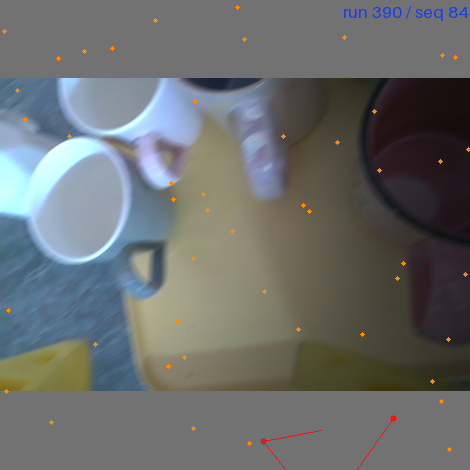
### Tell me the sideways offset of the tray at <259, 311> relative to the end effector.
5 centimetres to the right

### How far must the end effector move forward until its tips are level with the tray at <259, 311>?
15 centimetres

